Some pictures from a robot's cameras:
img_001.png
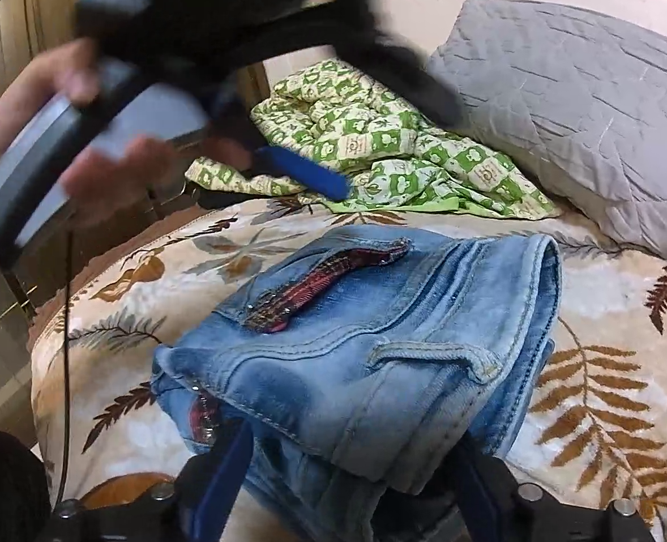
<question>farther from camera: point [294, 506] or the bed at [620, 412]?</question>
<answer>Looks like the bed at [620, 412].</answer>
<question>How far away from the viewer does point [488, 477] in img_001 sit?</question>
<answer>About 70 mm from the camera.</answer>
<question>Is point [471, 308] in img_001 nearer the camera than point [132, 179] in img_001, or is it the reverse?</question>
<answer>Pretty sure it's point [132, 179] in img_001.</answer>
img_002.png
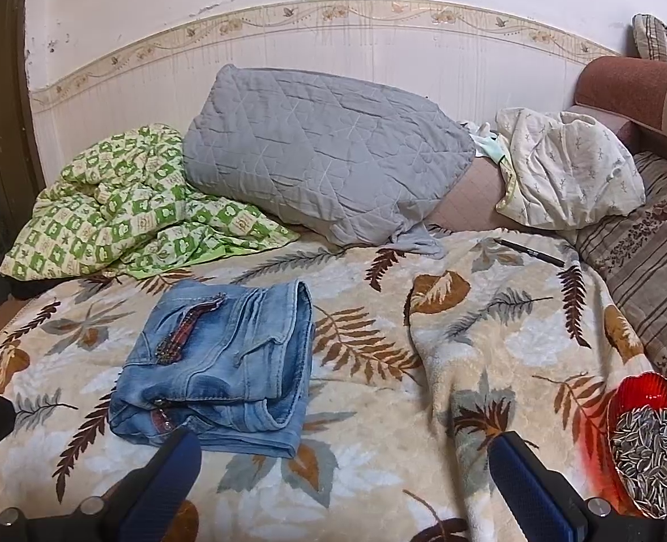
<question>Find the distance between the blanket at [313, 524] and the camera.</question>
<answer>I'd estimate 222 mm.</answer>
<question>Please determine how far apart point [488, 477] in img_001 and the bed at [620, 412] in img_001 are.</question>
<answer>approx 175 mm</answer>
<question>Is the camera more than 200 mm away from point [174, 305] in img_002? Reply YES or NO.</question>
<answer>YES</answer>
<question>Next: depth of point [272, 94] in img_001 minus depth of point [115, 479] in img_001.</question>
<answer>Roughly 538 mm farther from the camera.</answer>
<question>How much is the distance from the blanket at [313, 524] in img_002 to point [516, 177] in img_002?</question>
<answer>Around 744 mm.</answer>
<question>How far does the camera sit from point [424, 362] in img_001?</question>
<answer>Close to 115 mm.</answer>
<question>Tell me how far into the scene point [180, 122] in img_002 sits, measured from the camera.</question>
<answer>I'd estimate 963 mm.</answer>
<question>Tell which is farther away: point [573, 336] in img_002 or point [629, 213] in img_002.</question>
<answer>I think point [629, 213] in img_002.</answer>
